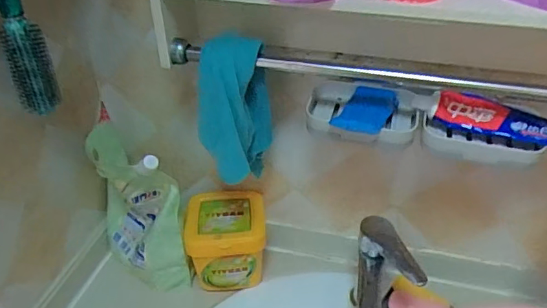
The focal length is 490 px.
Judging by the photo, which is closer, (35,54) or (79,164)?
(35,54)

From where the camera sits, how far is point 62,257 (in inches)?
27.86

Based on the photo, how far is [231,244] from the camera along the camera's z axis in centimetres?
68.0

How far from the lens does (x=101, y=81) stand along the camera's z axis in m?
0.702

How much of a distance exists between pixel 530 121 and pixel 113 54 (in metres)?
0.542

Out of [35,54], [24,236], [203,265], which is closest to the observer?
[35,54]

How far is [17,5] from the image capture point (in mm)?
485

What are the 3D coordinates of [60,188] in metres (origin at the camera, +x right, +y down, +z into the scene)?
(-0.304, 0.049, 0.694)

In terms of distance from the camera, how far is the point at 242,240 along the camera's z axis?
2.269ft

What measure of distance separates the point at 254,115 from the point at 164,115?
200 mm

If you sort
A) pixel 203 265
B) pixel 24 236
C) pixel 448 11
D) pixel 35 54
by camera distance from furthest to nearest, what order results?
pixel 203 265 → pixel 24 236 → pixel 35 54 → pixel 448 11

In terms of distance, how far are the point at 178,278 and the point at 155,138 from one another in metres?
0.225

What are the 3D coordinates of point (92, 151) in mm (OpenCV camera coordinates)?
(-239, -4, 643)

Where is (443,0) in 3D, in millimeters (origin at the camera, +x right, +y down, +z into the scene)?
(162, -146, 463)

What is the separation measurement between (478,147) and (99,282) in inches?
23.22

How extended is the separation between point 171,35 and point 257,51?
0.099 metres

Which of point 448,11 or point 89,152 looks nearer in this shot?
point 448,11

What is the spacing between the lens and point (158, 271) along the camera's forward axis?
0.700 metres

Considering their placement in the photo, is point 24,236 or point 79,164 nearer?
point 24,236

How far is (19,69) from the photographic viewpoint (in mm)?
516

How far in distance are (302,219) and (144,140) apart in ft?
0.916

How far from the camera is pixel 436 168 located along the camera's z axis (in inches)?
28.90

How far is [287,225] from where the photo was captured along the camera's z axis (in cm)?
81.3
